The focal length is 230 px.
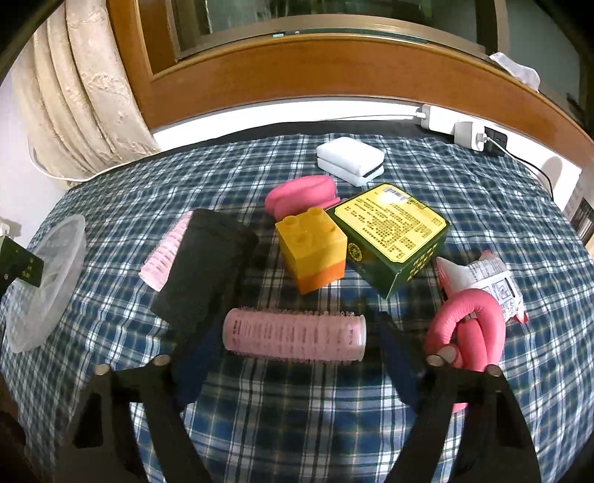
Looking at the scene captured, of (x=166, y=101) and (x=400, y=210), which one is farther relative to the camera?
(x=166, y=101)

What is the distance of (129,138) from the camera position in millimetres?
342

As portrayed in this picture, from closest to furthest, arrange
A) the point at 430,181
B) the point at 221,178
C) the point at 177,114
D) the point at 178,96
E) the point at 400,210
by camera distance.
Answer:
the point at 400,210, the point at 430,181, the point at 221,178, the point at 178,96, the point at 177,114

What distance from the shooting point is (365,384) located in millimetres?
102

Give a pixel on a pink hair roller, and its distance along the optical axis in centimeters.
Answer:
(295, 338), 10.2 centimeters

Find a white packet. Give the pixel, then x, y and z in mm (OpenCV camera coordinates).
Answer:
(486,278), at (114, 16, 102)

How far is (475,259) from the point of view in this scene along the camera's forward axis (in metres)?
0.143

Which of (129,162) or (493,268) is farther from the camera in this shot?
(129,162)

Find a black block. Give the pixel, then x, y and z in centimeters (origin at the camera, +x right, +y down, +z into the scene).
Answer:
(204, 267), at (-5.2, 0.9, 12.1)

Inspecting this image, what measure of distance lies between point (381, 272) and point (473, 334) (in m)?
0.064

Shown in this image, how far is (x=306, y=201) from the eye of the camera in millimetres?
167

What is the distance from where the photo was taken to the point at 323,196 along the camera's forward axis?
17.0 centimetres

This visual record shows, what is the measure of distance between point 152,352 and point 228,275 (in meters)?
0.082

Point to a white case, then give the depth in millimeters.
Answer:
[349, 157], 205 millimeters

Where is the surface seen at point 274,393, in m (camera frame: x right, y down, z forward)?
(-0.013, 0.075, 0.104)

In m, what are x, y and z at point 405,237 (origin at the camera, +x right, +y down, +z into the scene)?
(0.064, -0.008, 0.125)

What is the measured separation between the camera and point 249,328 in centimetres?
10.5

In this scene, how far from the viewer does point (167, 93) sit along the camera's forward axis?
290 mm

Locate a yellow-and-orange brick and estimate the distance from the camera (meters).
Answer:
(311, 245), 0.120 meters

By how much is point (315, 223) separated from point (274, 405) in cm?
10.3

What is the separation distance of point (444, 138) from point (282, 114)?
0.914ft

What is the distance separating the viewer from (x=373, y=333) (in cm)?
12.1

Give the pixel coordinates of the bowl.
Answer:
[44, 282]
